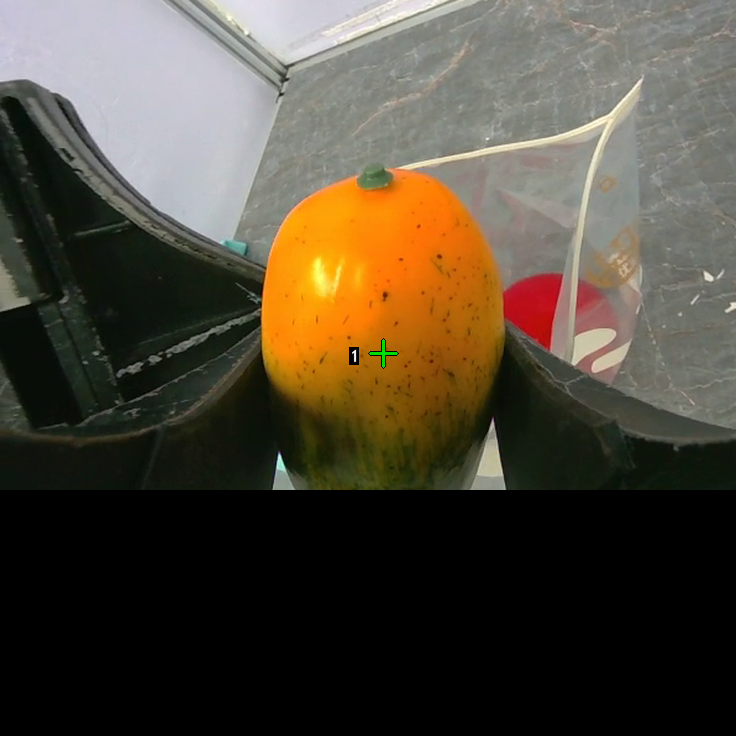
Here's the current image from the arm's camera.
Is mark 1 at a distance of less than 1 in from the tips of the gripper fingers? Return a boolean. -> false
